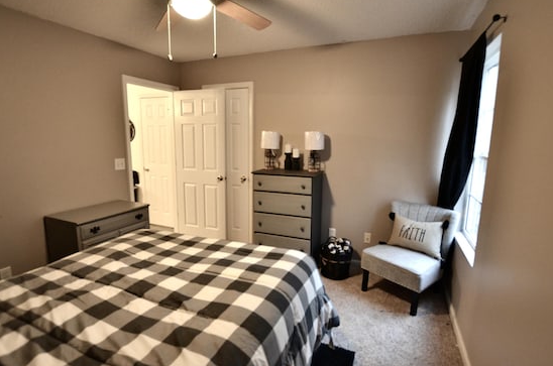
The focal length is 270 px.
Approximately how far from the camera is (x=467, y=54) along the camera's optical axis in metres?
2.21

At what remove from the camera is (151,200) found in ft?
14.7

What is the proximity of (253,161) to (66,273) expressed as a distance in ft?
7.95

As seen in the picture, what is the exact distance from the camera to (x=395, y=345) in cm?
200

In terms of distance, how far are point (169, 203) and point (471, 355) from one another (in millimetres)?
4018

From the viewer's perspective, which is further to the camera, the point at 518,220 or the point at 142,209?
the point at 142,209

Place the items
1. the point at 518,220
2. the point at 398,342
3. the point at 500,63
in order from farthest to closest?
the point at 398,342 → the point at 500,63 → the point at 518,220

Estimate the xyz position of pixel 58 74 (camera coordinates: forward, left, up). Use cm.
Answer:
(250, 201, 100)

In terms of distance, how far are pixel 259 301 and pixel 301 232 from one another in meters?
1.82

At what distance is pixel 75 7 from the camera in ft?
7.14

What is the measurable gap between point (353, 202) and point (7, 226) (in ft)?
10.8

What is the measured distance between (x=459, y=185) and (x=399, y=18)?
154 centimetres

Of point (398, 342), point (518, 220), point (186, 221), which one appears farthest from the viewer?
point (186, 221)

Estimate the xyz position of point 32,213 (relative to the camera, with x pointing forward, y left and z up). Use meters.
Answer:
(2.38, 2.15, -0.27)

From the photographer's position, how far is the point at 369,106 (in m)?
3.04

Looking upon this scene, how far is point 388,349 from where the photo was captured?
196cm

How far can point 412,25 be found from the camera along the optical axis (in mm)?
2565

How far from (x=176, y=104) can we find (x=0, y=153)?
1.93 m

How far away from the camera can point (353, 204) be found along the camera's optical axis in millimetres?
3216

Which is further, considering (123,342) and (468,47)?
(468,47)

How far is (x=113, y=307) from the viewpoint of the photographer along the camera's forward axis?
46.5 inches

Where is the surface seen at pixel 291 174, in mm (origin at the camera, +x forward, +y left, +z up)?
(3007, -158, 88)

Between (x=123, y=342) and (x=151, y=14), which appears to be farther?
(x=151, y=14)
